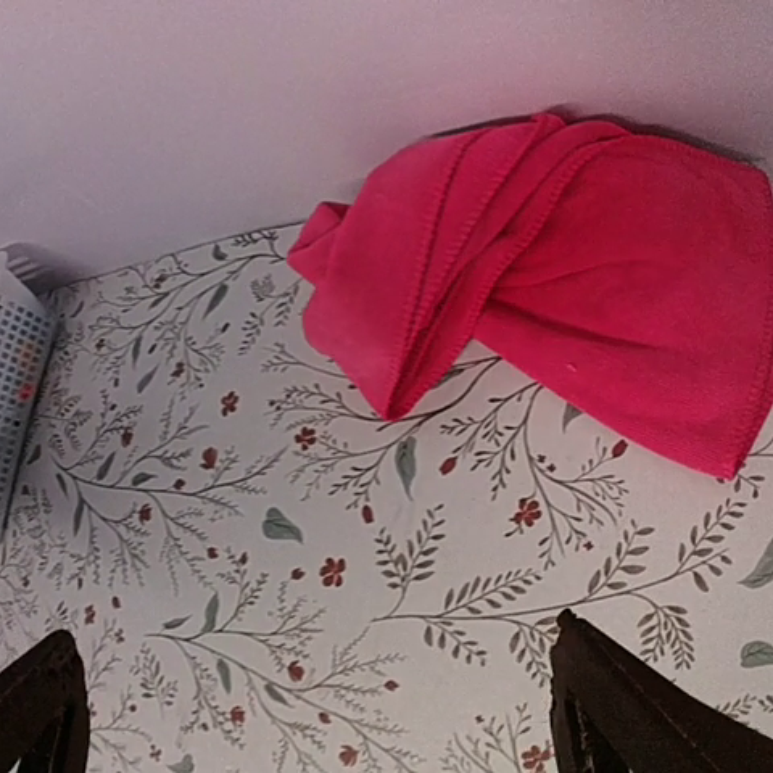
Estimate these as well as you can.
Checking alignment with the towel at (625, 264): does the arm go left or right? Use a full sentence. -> With the gripper as reference, the towel at (625, 264) sits to the right.
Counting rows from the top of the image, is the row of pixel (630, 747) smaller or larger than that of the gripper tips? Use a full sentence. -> The row number is larger for pixel (630, 747).
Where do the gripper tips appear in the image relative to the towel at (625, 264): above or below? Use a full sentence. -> In the image, the gripper tips are below the towel at (625, 264).
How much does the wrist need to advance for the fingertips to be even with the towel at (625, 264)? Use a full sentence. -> The forward distance from the fingertips along the approach axis to the towel at (625, 264) is 17 cm.
